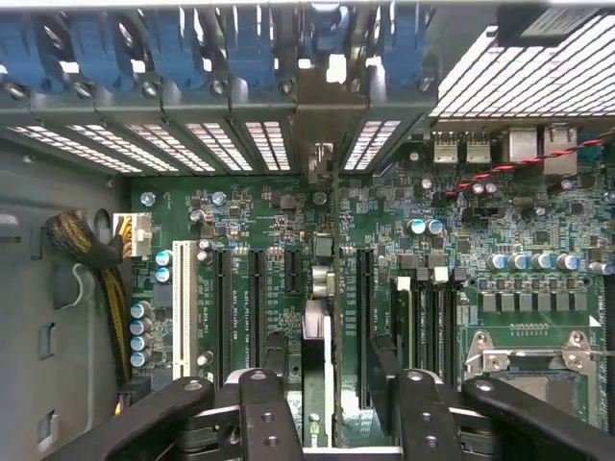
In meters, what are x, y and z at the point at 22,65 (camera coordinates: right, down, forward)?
(-0.076, -0.046, 0.101)

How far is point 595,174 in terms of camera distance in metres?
0.220

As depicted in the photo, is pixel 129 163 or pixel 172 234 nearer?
pixel 129 163

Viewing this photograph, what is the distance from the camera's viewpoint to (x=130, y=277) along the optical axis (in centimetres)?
21.7

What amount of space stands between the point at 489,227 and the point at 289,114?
0.503ft

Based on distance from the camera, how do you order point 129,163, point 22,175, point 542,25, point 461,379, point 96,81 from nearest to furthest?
point 542,25 < point 96,81 < point 22,175 < point 129,163 < point 461,379

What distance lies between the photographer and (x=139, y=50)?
4.22 inches

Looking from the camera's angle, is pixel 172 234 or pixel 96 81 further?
pixel 172 234

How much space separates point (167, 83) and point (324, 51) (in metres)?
0.047

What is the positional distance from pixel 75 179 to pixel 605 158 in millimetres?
289

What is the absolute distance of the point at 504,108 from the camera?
0.171m

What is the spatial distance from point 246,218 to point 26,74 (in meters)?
0.129

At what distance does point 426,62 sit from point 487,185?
120 mm

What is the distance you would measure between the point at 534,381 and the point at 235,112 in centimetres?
21.8

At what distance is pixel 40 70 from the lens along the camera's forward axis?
10.2 cm

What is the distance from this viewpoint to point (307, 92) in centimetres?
11.2

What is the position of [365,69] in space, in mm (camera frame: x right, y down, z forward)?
(17, -49, 111)

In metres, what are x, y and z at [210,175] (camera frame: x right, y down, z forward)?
(-0.056, -0.035, 0.221)

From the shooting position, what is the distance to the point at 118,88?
4.30 inches

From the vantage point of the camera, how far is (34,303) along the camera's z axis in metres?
0.153

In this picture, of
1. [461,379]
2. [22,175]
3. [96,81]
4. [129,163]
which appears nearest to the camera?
[96,81]

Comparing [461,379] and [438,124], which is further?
[461,379]

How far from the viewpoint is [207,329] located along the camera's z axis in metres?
0.217
